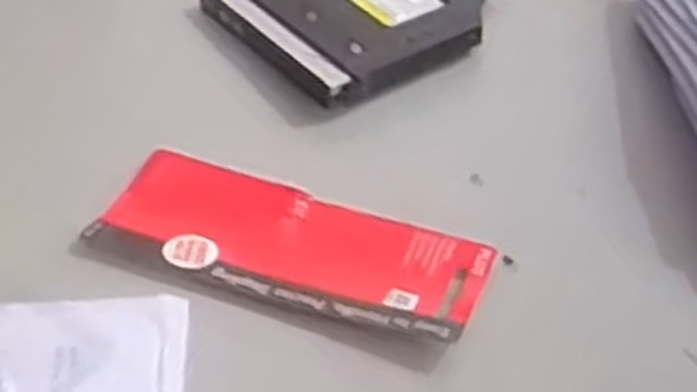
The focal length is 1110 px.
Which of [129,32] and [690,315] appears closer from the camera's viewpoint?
[690,315]

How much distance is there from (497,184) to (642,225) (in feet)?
0.256

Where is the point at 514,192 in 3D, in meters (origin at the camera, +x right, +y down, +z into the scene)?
(0.086, -0.002, 0.571)

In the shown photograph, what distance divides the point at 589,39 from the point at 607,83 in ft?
0.144

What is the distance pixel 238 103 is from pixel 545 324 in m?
0.218

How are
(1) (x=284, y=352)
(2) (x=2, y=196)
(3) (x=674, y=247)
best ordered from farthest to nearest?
(2) (x=2, y=196) > (3) (x=674, y=247) > (1) (x=284, y=352)

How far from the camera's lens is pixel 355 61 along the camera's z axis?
2.020 ft

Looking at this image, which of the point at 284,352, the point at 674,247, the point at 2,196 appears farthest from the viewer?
the point at 2,196

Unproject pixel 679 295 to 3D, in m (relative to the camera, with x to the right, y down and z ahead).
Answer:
(0.160, 0.048, 0.526)

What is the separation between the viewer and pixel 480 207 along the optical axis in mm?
565

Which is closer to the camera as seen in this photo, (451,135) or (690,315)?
(690,315)

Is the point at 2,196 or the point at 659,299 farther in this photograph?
the point at 2,196

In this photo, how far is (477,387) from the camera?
0.477 m

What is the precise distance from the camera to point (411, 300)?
20.09 inches

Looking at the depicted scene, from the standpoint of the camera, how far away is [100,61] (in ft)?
2.127

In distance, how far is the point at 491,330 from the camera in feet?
1.649

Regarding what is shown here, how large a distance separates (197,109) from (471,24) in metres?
0.164

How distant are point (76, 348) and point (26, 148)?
166 mm

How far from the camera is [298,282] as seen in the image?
1.707 feet

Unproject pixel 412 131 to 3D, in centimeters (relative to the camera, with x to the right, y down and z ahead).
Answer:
(3.5, -3.5, 60.4)

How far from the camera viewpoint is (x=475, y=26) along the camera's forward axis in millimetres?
645

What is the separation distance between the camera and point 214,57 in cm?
64.5

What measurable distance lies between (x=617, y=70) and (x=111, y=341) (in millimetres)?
326
